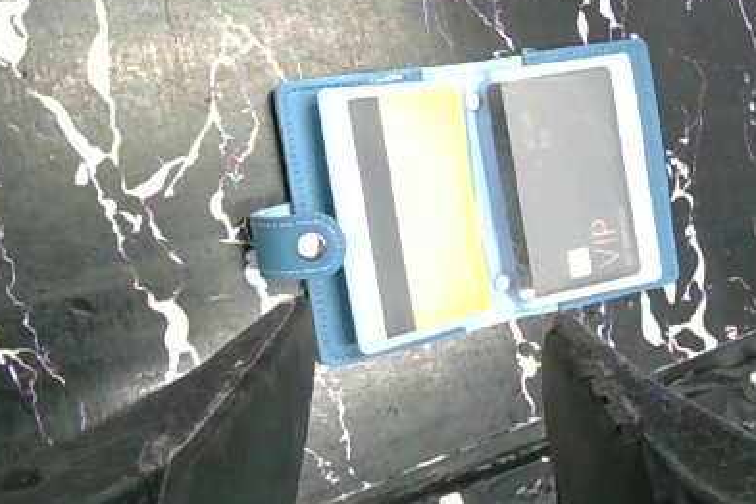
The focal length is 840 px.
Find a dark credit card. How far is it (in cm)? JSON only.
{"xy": [560, 158], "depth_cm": 32.7}
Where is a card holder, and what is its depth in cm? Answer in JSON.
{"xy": [299, 241], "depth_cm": 27.1}
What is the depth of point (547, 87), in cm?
32.5
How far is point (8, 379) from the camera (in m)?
0.26
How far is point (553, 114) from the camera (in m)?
0.33
